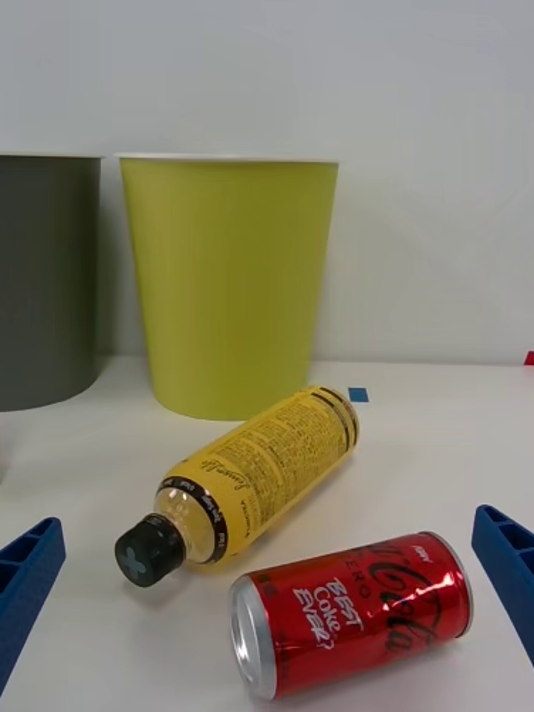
Query: Is the separation between the gray bin and the camera under 30 inches? Reply YES or NO. It may not be in the frame, in which case answer "not visible".
Result: YES
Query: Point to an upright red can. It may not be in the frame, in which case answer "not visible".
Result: not visible
Query: Locate the light green bin with one point. It may not be in the frame, in which case answer "not visible".
Result: column 229, row 286
Query: Locate the yellow bottle with one point. It may not be in the frame, in which case answer "not visible".
Result: column 254, row 475
